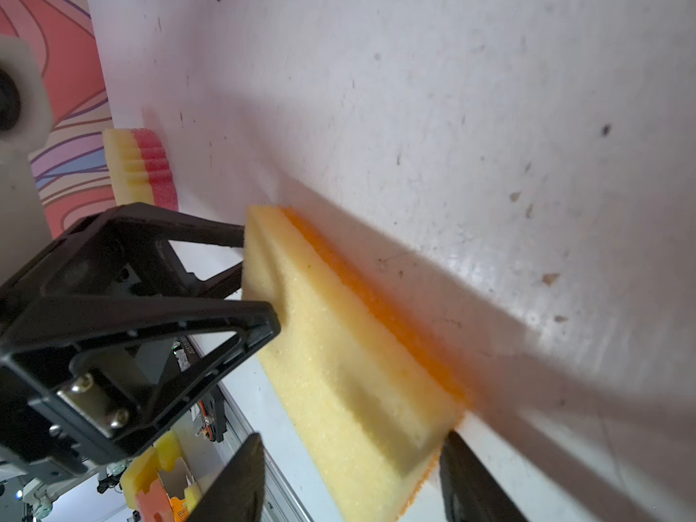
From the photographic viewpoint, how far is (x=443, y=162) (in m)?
0.089

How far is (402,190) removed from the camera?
10.1 cm

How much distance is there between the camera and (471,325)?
97 mm

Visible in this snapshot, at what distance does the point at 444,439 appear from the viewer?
0.088m

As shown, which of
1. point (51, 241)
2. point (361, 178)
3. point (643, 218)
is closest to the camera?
point (643, 218)

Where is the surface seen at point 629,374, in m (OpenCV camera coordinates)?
(0.061, 0.023, 0.070)

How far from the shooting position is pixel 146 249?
0.164 metres

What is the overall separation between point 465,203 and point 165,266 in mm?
152

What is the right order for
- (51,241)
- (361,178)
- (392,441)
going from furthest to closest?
(51,241) → (361,178) → (392,441)

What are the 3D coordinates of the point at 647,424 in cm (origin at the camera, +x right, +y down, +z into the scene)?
(6.5, 3.3, 7.0)

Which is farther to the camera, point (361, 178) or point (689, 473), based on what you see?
point (361, 178)

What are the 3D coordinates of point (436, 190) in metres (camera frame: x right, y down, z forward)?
(0.025, -0.019, 0.093)

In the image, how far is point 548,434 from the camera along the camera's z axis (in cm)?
8.7

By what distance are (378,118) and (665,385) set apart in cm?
9.3

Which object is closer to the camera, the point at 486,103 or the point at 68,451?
the point at 486,103

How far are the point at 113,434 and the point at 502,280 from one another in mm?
146

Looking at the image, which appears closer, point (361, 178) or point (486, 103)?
point (486, 103)

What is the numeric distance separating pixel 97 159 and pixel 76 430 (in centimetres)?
56.0

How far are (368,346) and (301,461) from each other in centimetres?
17.0

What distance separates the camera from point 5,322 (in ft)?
0.377

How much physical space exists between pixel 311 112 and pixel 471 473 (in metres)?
0.119

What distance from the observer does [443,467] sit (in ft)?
0.293

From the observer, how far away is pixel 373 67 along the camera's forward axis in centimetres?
9.9
